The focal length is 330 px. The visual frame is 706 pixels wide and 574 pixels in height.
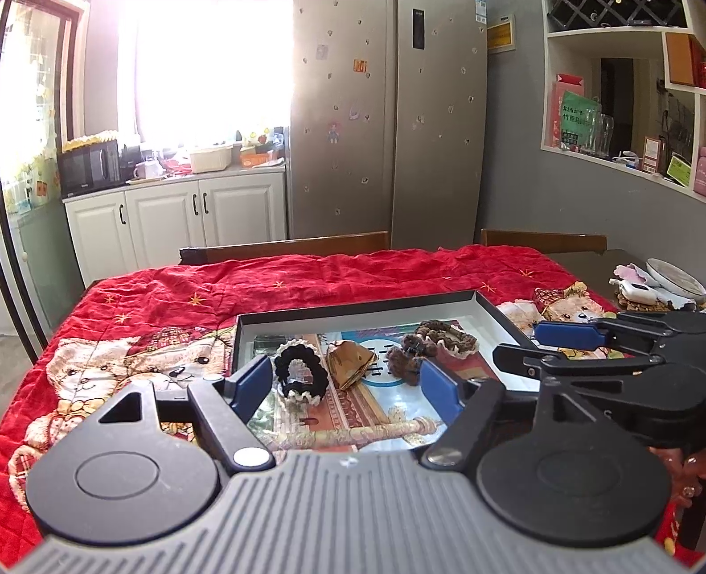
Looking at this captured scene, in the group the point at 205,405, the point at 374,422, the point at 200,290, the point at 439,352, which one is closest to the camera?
the point at 205,405

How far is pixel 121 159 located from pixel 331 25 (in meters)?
1.291

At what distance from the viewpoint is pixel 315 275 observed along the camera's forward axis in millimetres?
542

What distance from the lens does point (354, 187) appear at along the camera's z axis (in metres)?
1.367

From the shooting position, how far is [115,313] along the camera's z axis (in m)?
0.420

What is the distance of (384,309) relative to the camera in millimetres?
415

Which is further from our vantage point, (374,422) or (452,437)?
(374,422)

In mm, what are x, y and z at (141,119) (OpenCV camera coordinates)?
(-1379, -1090, 1638)

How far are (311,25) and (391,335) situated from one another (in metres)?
1.263

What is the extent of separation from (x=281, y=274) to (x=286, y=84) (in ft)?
3.471

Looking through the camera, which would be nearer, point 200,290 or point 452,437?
point 452,437

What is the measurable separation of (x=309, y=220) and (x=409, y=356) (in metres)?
1.152

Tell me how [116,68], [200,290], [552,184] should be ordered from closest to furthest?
[200,290]
[552,184]
[116,68]

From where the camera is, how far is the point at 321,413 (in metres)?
0.293

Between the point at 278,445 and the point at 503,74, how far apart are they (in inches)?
66.52

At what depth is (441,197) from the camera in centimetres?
147.2

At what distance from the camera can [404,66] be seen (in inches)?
45.77

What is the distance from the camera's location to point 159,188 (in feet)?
4.835

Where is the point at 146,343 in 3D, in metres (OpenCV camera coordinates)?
(-0.269, 0.075, 0.369)

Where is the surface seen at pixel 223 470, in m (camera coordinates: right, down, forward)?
(-0.027, 0.039, 0.059)

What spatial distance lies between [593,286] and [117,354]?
83.6 centimetres

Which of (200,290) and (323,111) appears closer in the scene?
(200,290)

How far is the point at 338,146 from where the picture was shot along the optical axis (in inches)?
50.17
